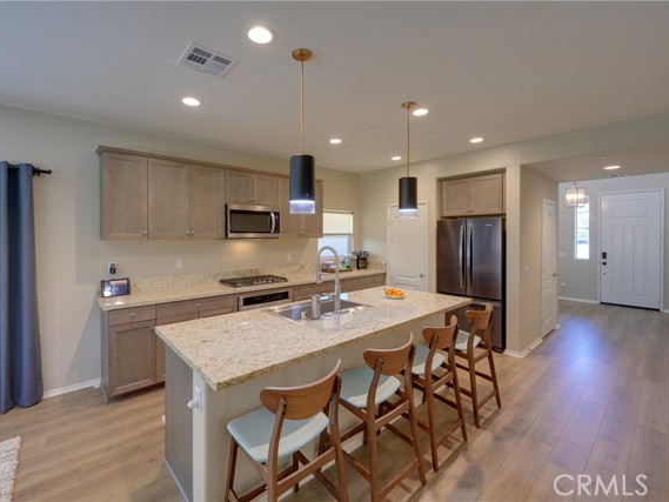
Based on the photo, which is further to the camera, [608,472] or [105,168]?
[105,168]

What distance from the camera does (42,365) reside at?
3149mm

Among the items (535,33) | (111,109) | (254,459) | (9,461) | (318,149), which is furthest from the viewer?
(318,149)

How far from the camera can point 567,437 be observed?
2396 millimetres

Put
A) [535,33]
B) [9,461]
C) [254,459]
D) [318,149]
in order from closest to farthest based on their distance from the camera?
[254,459] < [535,33] < [9,461] < [318,149]

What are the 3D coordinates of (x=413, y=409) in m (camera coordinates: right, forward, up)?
(0.50, 2.00, -1.00)

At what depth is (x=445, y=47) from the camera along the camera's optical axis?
6.59ft

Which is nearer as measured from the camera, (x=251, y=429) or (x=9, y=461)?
(x=251, y=429)

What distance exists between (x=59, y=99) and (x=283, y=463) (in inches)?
135

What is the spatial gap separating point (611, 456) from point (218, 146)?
4.91m

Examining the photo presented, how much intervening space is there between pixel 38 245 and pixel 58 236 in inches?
6.4

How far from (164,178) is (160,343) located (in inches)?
68.3

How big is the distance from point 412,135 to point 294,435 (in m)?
3.32

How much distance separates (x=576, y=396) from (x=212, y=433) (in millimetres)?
3274

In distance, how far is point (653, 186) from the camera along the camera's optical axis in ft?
20.1

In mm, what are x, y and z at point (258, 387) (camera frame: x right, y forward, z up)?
(-424, 1808, -764)

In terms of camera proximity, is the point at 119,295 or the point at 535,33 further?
the point at 119,295

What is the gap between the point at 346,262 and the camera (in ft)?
18.9

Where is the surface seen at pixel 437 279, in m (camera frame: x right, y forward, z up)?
(1.59, 4.82, -0.43)

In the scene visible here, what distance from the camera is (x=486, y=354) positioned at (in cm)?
281

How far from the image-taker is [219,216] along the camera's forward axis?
3906mm

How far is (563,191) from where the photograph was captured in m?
7.23

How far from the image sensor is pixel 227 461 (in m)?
1.69
